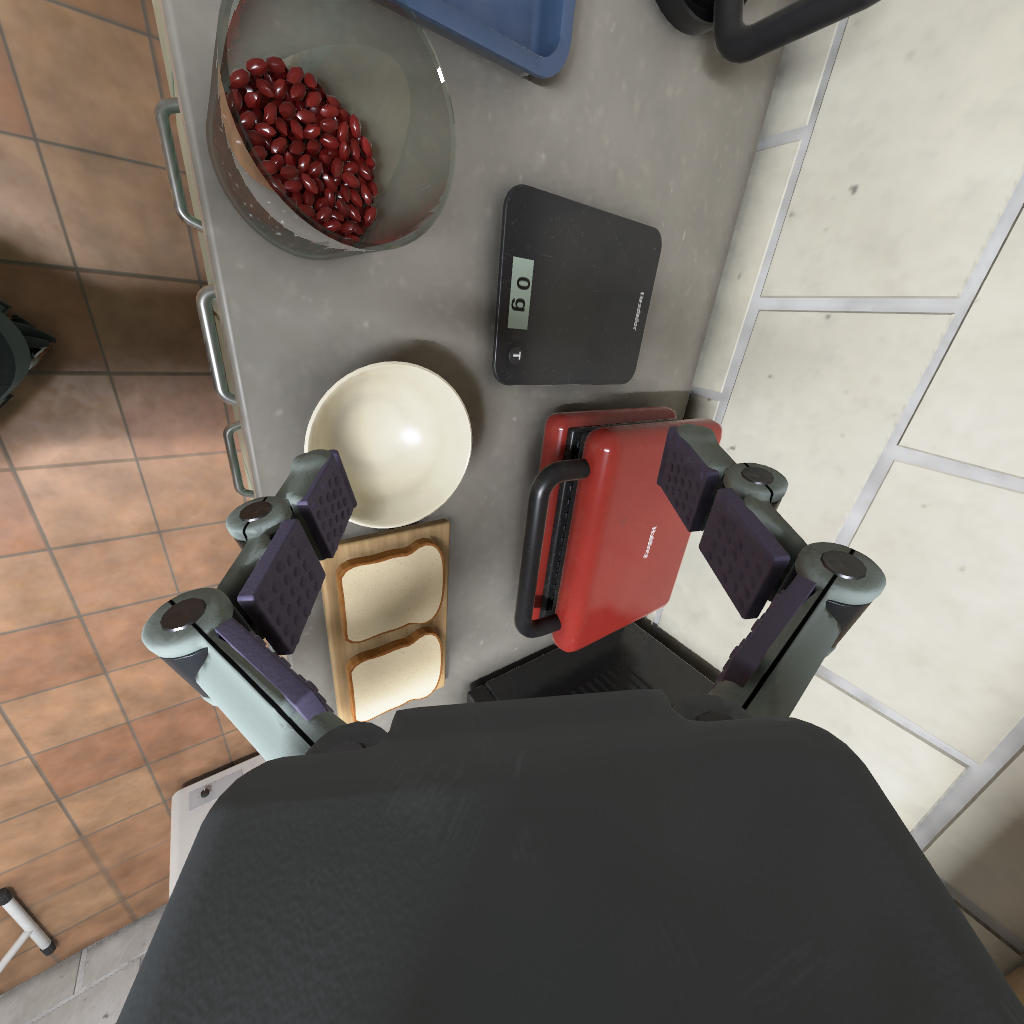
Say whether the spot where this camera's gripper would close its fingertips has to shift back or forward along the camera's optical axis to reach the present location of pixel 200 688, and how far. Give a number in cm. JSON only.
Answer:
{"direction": "back", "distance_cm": 5.4}

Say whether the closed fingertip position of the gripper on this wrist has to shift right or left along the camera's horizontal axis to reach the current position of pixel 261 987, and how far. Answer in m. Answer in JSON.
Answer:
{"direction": "left", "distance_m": 0.019}

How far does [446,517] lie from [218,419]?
3.032 feet

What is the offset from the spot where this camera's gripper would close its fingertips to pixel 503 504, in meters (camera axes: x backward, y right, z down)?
(-0.376, -0.009, 0.007)

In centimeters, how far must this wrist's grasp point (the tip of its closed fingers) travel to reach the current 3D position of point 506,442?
34.5

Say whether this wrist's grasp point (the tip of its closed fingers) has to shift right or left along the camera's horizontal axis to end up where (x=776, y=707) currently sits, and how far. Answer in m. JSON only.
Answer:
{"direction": "right", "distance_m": 0.047}

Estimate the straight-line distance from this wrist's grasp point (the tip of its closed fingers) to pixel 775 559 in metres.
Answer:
0.082

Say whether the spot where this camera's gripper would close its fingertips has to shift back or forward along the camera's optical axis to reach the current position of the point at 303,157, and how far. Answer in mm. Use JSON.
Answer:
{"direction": "forward", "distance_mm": 125}

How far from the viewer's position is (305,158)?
0.265 m

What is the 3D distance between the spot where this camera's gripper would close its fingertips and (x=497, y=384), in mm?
324

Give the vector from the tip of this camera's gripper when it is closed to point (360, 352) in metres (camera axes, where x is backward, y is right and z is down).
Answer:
(-0.210, -0.127, -0.120)

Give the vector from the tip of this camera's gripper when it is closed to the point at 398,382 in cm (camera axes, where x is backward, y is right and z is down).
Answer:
(-21.3, -9.6, -9.6)

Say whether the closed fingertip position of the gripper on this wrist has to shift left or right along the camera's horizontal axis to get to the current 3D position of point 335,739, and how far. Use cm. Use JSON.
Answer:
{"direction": "left", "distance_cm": 2.5}

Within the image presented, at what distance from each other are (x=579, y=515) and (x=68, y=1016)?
2.357 meters

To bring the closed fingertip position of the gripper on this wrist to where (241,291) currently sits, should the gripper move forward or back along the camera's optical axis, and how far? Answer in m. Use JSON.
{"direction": "forward", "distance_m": 0.150}

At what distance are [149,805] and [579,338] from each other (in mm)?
1967

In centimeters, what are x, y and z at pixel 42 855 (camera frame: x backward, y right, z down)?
(-123.3, -141.8, 103.8)

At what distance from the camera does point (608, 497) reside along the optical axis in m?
0.436

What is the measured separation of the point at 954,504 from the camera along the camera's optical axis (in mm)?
437

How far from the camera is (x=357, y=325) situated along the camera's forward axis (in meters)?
0.340
